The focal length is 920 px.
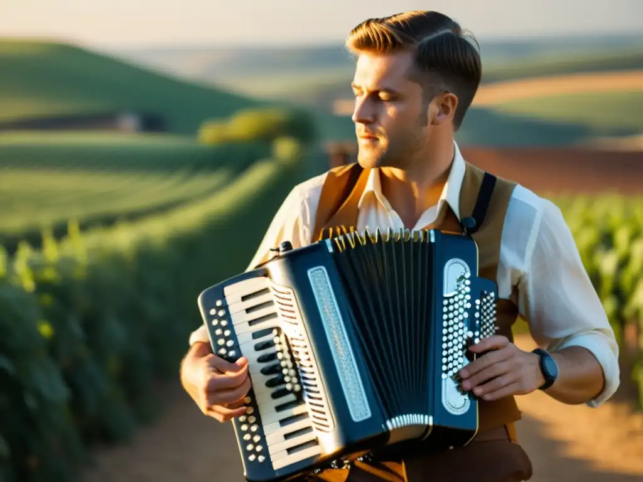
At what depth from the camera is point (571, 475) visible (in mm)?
5273

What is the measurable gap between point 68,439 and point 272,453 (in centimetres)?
291

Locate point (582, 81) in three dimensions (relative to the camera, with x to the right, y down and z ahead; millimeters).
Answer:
(7821, -4772, 27578)

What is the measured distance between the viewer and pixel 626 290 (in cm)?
611

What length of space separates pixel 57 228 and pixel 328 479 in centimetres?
1189

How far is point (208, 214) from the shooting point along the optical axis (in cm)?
850

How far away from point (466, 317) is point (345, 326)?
28 cm

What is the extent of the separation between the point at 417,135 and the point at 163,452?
3.94 m

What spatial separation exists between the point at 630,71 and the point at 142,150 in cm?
2639

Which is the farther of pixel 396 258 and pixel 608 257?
pixel 608 257

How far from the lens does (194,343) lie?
2348 millimetres

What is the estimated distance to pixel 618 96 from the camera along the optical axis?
88.2 feet

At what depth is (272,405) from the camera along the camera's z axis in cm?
212

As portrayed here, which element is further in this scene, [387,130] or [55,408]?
[55,408]

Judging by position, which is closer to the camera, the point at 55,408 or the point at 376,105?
the point at 376,105

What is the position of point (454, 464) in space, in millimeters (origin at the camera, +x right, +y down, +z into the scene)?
(318, 534, 2193)

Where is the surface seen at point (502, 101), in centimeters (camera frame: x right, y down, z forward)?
(564, -435, 2875)

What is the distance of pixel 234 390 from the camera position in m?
2.09

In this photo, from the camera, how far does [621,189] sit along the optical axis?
59.9 feet

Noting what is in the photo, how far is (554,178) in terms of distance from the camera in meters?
18.6

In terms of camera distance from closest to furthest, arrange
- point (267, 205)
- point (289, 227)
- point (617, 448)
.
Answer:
point (289, 227)
point (617, 448)
point (267, 205)

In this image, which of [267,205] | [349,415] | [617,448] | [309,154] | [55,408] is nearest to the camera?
[349,415]

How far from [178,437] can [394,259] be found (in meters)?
4.20
